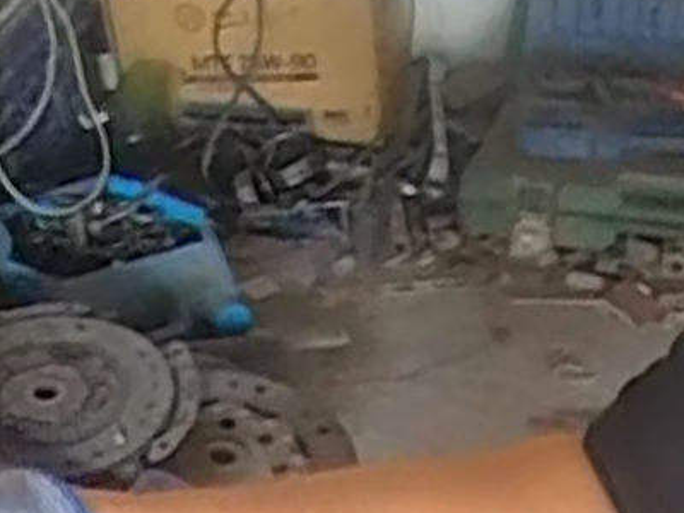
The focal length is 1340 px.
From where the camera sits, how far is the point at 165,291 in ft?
4.475

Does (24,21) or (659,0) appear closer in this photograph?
(24,21)

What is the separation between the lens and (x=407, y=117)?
1795 mm

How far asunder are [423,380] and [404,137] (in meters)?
0.484

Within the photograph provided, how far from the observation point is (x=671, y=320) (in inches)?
59.08

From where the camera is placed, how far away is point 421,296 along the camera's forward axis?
1523mm

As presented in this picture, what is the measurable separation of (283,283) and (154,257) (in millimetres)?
152

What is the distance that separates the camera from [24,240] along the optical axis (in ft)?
4.519

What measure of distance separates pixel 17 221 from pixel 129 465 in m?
0.456

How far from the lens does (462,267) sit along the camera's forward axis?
5.144ft

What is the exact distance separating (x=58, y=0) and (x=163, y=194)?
28.9 centimetres

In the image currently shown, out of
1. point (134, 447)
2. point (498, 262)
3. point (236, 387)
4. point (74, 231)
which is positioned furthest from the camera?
point (498, 262)

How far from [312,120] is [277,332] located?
1.557ft

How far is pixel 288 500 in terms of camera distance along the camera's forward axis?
328 mm

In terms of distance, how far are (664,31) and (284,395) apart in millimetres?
880

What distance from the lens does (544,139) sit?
164.5 centimetres

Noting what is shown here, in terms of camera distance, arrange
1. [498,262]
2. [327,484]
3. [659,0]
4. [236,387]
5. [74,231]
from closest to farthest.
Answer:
[327,484], [236,387], [74,231], [498,262], [659,0]

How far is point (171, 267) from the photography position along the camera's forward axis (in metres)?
1.419

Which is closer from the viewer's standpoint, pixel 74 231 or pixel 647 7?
pixel 74 231

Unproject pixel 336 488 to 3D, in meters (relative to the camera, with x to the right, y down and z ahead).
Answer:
(-0.001, 0.058, 0.337)

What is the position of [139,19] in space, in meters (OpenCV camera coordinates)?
(-0.264, -0.309, 1.749)

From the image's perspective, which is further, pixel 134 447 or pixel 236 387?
pixel 236 387

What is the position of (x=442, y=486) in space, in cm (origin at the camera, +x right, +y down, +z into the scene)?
(2.6, 6.0, 34.9)
